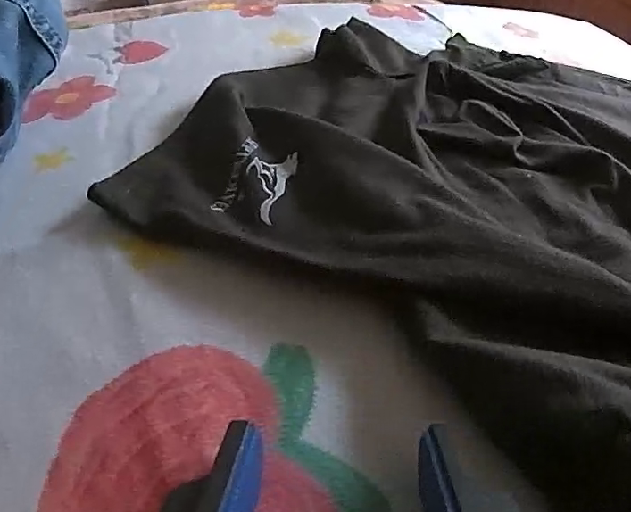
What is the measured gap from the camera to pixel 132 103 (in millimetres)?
258

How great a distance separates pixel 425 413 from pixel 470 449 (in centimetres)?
1.5

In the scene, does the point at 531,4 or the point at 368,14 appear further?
the point at 531,4

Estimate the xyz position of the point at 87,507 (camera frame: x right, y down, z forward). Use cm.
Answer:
(-5.4, 5.8, 11.1)

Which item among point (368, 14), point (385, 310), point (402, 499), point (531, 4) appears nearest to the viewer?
point (402, 499)

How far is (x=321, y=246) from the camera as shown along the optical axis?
0.172 metres

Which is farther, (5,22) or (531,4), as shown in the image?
(531,4)

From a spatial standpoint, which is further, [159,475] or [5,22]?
[5,22]

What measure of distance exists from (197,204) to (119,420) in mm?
84

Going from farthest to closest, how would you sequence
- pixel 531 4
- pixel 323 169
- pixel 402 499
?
pixel 531 4
pixel 323 169
pixel 402 499

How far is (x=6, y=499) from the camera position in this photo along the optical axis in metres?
0.109

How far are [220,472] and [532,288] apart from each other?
3.99 inches

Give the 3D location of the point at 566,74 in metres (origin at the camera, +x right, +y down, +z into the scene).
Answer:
(0.159, -0.120, 0.314)

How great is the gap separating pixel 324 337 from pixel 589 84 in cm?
27.4

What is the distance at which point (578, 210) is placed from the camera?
0.661 ft

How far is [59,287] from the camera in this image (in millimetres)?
162

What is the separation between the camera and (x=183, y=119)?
24.6cm

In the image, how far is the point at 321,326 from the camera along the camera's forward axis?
15.7cm

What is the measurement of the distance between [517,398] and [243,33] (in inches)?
11.59

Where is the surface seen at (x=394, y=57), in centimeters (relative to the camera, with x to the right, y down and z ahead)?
(4.3, -11.2, 29.1)

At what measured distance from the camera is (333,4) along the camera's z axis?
0.394 m

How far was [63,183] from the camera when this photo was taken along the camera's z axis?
0.205m

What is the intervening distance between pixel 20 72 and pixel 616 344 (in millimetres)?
215
